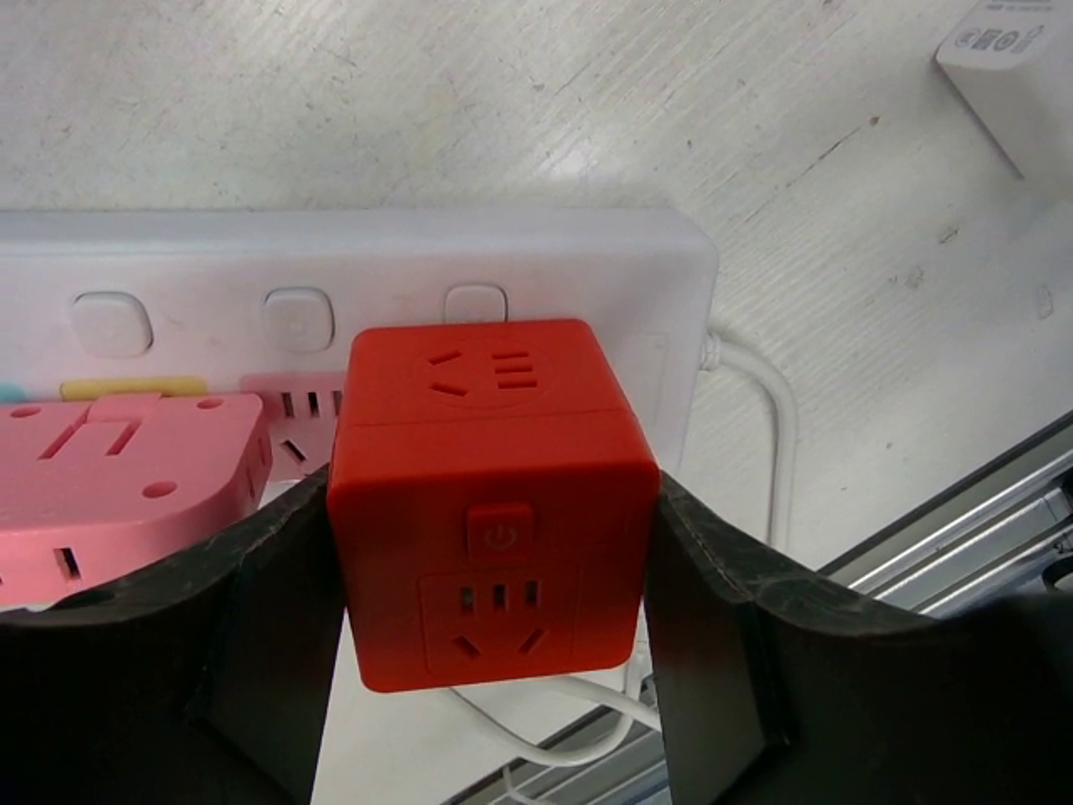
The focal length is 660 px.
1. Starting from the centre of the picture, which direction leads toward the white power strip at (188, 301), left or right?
Left
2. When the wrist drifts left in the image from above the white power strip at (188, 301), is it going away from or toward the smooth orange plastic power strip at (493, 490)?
Away from
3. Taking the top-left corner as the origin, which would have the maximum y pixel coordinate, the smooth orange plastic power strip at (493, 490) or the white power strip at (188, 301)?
The smooth orange plastic power strip
